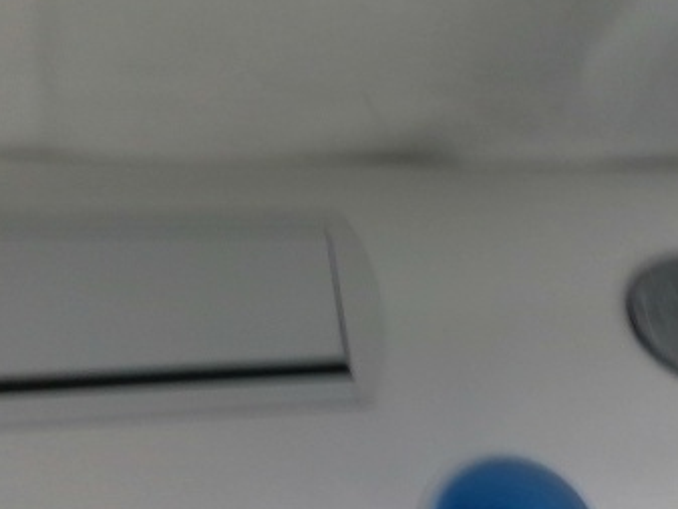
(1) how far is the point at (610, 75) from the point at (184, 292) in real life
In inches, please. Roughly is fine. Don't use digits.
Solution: eleven inches
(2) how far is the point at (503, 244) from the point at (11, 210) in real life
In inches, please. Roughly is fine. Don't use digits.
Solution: eleven inches
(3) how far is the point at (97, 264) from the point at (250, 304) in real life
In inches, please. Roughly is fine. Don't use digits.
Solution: three inches
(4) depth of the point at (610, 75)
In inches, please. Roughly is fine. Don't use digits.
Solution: twenty-one inches
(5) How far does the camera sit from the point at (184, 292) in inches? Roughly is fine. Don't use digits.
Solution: eighteen inches
